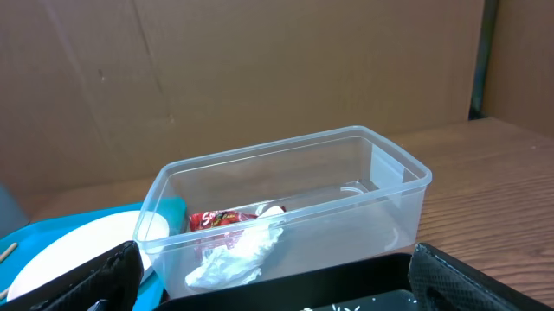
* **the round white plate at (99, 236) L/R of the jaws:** left
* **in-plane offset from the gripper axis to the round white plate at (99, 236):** left: 26.7 cm; down: 21.6 cm
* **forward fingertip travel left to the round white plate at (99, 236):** 25.7 cm
